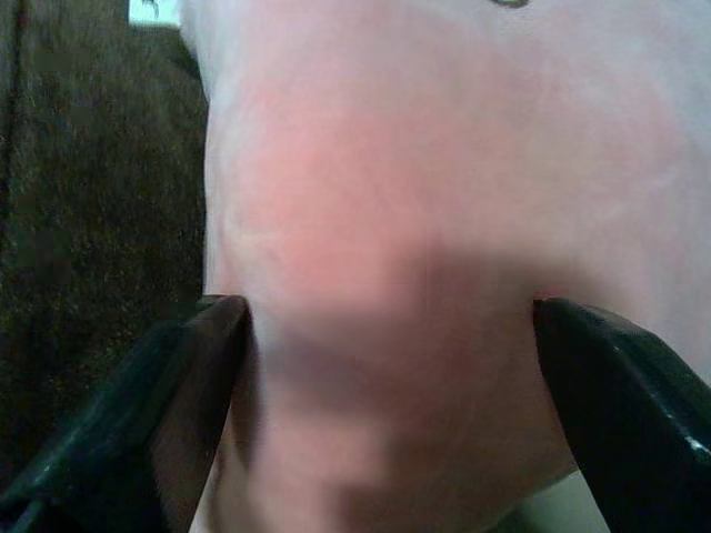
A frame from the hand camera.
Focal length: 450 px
Seen from the camera, the spot at pixel (321, 413) lies at a depth of 10 centimeters.
Between the spot at pixel (107, 403) and the spot at pixel (568, 195), the greater distance from the camera belongs to the spot at pixel (568, 195).
Along the camera's viewing axis, the spot at pixel (252, 398) is 10 centimeters out.
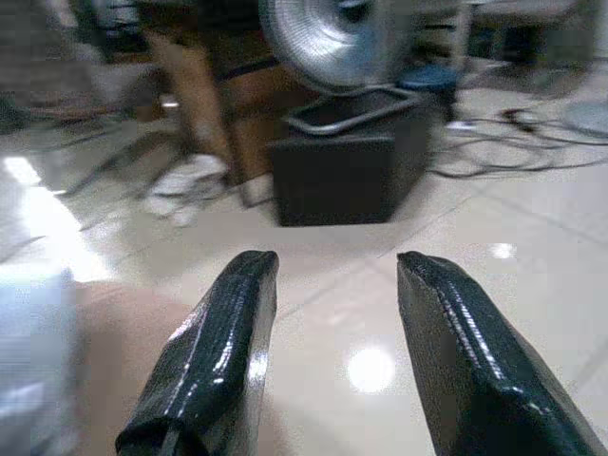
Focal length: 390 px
Seen from the camera, the spot at pixel (491, 340) lies at a depth of 6 centimeters.
Along the camera's viewing axis, the spot at pixel (313, 313) is 97 centimeters out.
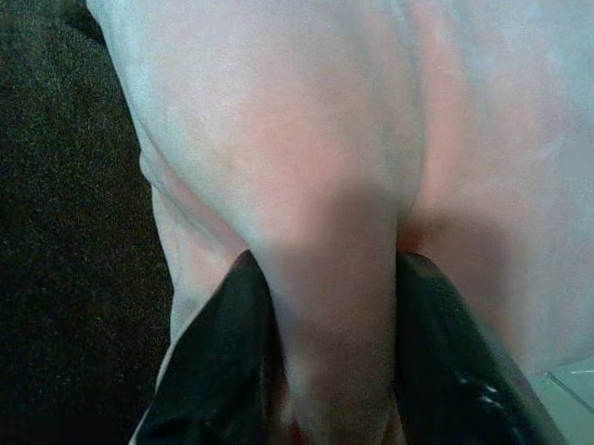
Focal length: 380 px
Seen from the camera, the spot at pixel (376, 51) lies at a depth of 8 centimeters.
Along the camera's viewing axis, the spot at pixel (219, 341) is 6 centimeters out.
